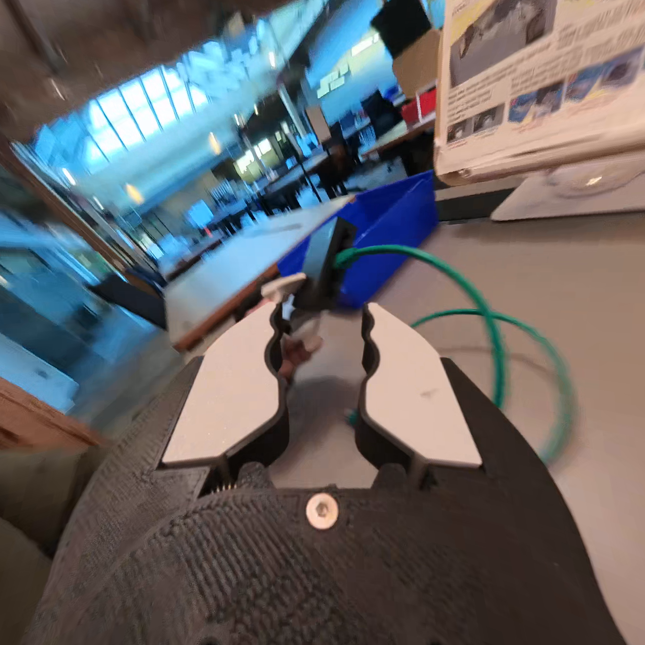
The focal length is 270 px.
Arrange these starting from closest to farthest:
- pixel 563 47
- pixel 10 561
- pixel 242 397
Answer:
pixel 242 397 → pixel 10 561 → pixel 563 47

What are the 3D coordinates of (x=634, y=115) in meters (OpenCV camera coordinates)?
(0.294, -0.196, 0.255)

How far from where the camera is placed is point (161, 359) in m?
3.25

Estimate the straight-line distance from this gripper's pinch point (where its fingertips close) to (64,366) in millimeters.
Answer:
5572

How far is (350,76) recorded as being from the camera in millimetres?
4927

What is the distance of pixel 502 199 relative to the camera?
1.635 ft

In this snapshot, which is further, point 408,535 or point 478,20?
point 478,20

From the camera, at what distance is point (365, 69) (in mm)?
4861

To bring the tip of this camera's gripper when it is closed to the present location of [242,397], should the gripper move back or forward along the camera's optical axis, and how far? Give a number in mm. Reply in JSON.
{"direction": "back", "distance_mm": 67}

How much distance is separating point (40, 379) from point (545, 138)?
5182 mm

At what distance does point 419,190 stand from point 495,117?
14.6 cm

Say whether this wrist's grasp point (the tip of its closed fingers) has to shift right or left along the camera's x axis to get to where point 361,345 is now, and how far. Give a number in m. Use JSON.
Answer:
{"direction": "right", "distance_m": 0.057}

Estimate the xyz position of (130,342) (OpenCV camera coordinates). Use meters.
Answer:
(-3.309, 0.339, 4.673)

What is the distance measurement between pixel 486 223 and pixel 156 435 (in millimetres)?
552

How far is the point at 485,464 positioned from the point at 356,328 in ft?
1.23

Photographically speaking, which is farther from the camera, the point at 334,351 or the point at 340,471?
the point at 334,351

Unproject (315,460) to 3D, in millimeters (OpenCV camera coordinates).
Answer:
(-8, 149, 293)

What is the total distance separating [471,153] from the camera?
1.281 feet

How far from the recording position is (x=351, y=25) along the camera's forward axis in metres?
4.68

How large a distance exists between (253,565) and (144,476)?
1.26 inches

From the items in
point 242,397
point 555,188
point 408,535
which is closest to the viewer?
point 408,535

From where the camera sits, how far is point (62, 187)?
4514 mm

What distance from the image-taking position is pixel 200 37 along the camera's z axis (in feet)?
13.84

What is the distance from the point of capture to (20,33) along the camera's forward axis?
9.950ft

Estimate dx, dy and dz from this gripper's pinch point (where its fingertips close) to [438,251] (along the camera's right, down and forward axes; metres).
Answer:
(0.205, -0.118, 0.335)

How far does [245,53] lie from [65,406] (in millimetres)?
6237

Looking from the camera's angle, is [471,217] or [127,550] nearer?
[127,550]
